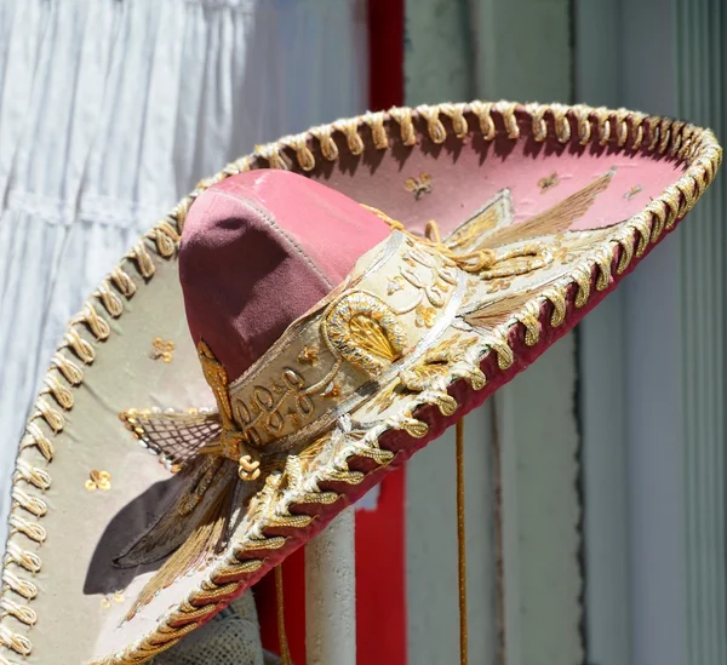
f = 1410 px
**Question:** How far away does the pink crown of hat at x=267, y=258 sit from the point where this was shot? A rough figure will do.
**Answer:** Close to 1103 millimeters.

**Question:** How long would a straight line from the pink crown of hat at x=267, y=258 to the embroidered floral design at x=365, y=332 be? A rough figure will do.
**Answer:** About 97 millimeters.

**Question:** distance from camera to the embroidered floral design at x=365, y=332? A rough figure will do.
**Answer:** Roughly 1093 millimeters from the viewpoint.

**Question:** Calculate the distance from the spot at x=165, y=387 to the spot at x=234, y=321. A rough figure will do.
**Answer:** The distance is about 272 millimeters.

**Question:** Order the spot at x=234, y=321 and the spot at x=165, y=387 by distance to the camera: which is closest?
**Answer:** The spot at x=234, y=321 is closer.

**Question:** What depth does the camera see the spot at x=290, y=267 at? A rough figure will do.
**Answer:** Depth: 1098 millimeters.

